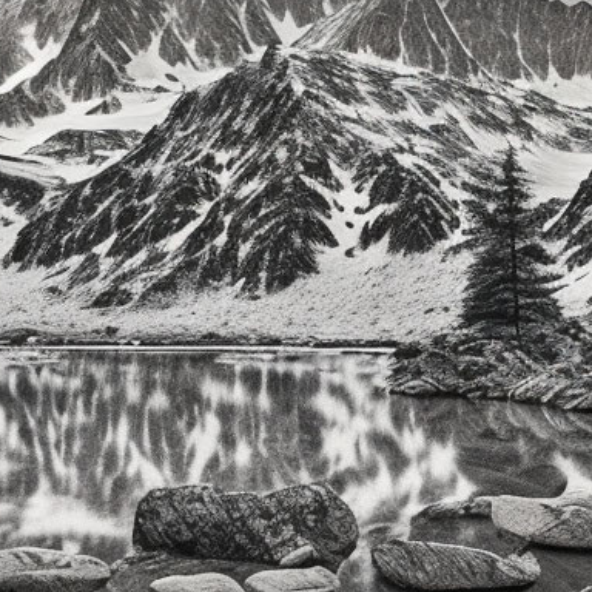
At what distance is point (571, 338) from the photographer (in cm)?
5792

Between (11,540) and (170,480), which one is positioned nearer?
(11,540)

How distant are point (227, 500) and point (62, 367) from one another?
4239cm

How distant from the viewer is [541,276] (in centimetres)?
6277

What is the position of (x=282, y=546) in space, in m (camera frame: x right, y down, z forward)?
(-0.27, 4.25, 14.75)

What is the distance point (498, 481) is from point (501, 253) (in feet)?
162

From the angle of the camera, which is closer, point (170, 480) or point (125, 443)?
point (170, 480)

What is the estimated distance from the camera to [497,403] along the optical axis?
132ft

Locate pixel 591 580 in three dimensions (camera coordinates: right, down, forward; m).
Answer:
(4.42, 4.29, 13.78)

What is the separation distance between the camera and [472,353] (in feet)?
175

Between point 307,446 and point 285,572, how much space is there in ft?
43.0

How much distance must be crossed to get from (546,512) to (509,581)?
3331mm

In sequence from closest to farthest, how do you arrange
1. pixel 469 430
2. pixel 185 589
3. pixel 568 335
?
pixel 185 589 < pixel 469 430 < pixel 568 335

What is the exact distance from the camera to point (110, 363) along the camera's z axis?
59296 millimetres

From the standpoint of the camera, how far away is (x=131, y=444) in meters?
25.6

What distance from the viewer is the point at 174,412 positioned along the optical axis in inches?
1308

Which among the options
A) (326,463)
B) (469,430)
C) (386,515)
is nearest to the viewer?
(386,515)

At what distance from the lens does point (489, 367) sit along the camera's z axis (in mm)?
48550

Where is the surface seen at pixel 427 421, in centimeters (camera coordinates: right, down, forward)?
(492, 475, 3334)

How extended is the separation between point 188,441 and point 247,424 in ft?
14.4

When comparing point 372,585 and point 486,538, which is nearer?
point 372,585

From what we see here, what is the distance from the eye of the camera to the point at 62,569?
13.0 meters

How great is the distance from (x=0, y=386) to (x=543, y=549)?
33467mm
